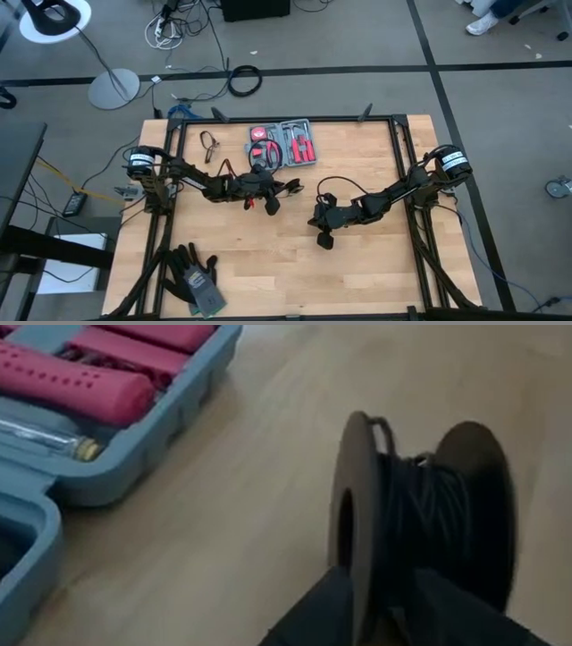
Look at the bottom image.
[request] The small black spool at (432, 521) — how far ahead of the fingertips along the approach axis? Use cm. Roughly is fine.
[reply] 2
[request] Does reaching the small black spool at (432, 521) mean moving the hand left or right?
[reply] right
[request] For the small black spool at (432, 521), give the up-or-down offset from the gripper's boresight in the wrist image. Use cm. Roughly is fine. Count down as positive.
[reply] -1
